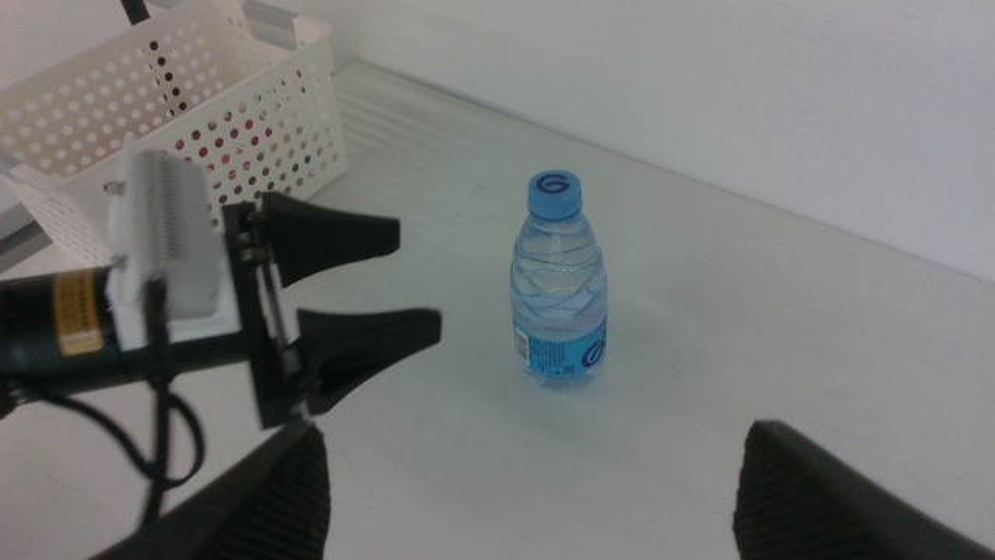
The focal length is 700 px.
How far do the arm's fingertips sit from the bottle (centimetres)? 31.4
